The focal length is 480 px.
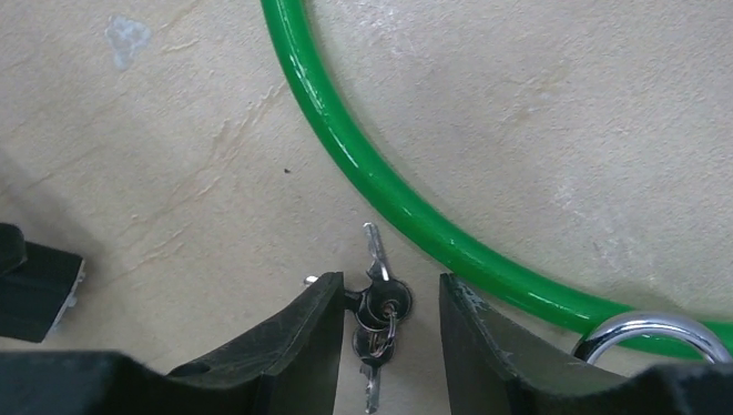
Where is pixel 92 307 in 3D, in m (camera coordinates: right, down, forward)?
(-0.101, 0.037, 0.184)

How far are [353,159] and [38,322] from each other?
0.391ft

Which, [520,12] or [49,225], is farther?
[49,225]

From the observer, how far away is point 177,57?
0.535 feet

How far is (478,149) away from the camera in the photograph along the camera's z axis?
0.472ft

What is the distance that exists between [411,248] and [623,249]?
63 millimetres

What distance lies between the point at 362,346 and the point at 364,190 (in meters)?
0.053

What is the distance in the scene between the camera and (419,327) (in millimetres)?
155

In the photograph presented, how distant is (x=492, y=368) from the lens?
75 millimetres

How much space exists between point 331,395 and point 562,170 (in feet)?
0.295

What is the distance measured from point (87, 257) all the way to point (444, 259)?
0.131 m

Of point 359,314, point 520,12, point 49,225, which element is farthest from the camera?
point 49,225

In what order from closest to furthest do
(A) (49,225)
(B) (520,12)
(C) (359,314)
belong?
(B) (520,12), (C) (359,314), (A) (49,225)

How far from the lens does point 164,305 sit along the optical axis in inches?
6.96

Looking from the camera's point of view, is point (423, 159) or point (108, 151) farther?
point (108, 151)

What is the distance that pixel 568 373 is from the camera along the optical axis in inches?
2.86

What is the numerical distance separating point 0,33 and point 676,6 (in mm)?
222

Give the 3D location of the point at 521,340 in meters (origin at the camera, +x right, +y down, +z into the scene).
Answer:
(0.030, 0.025, 0.091)

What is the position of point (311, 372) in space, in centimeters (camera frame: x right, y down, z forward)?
(-0.9, 2.8, 8.3)

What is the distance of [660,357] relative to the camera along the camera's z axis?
0.139 m

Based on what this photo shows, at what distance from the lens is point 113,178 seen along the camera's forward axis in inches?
6.88

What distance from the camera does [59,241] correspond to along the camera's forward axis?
18.3 cm
